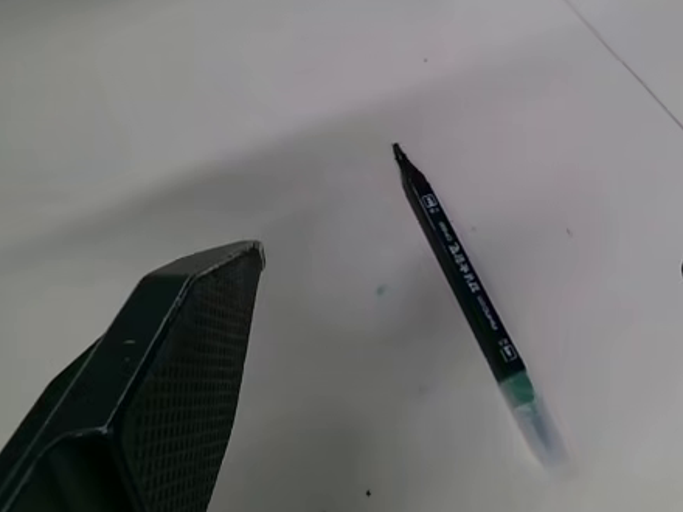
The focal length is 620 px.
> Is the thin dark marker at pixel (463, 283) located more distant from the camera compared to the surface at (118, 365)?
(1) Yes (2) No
(1)
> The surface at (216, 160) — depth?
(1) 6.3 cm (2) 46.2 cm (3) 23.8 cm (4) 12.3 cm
(3)
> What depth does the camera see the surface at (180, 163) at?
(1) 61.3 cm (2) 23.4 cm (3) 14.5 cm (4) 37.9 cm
(2)
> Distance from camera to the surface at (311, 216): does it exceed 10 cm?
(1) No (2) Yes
(2)
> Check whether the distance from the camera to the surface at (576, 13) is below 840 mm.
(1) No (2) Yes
(2)
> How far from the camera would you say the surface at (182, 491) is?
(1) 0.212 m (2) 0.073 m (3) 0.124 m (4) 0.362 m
(2)
